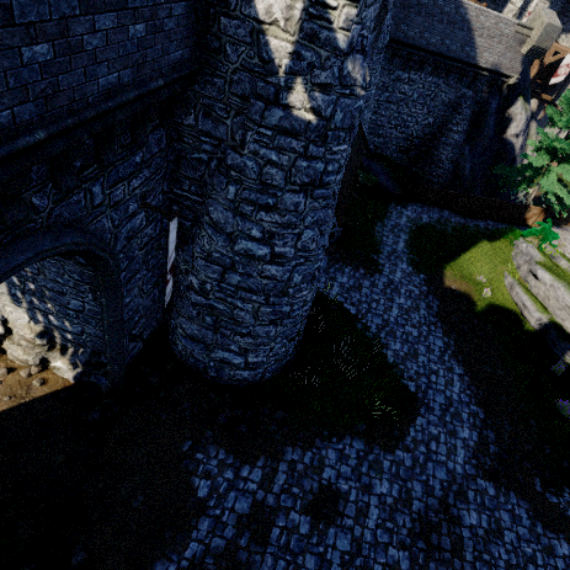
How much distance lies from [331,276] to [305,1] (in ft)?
39.0

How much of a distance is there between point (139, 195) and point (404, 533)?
36.1ft

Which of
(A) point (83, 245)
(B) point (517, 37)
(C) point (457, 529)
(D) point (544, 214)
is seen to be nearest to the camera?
(A) point (83, 245)

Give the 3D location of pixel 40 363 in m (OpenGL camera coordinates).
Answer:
(-6.87, -2.23, -12.02)

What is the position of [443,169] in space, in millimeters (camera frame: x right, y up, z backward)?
(10945, 7917, -25827)

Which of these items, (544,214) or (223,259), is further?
(544,214)

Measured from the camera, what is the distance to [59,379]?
12126 mm

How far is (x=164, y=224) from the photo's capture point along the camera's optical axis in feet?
35.5

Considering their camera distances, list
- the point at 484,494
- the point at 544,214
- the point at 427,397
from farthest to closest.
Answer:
the point at 544,214 > the point at 427,397 > the point at 484,494

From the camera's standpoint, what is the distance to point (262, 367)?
1259 cm

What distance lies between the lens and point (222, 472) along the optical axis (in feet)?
35.7

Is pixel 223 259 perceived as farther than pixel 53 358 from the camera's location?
No

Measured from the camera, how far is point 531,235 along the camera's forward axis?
66.5 feet

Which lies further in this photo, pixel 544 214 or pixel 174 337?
pixel 544 214

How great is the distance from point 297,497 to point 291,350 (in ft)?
14.3

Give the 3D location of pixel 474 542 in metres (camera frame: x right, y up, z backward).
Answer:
(5.37, -7.23, -10.70)

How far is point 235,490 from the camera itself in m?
10.6

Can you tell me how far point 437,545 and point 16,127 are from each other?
12.8 metres

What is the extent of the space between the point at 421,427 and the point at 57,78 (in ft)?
43.2

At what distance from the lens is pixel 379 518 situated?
1080cm

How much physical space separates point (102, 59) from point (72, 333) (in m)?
7.68

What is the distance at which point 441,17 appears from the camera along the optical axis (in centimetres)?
1974

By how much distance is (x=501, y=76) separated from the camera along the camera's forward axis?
23.0 metres
